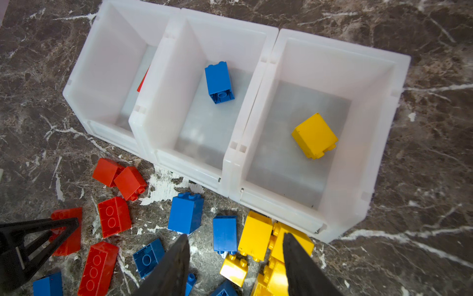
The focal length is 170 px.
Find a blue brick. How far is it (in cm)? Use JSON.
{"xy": [146, 258], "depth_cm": 22.9}
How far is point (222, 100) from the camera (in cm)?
25.3
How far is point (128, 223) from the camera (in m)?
0.250
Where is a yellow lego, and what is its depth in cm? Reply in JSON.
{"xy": [316, 139], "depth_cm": 19.4}
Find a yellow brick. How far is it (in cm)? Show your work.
Location: (234, 270)
Endpoints: (222, 265), (246, 274)
Apparent size = √((246 − 222)² + (274 − 265)²) = 26 px
Actual size ≈ 3.2 cm
Distance = focal length × actual size ÷ apparent size = 170 × 3.2 ÷ 26 = 20.9 cm
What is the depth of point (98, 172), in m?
0.264
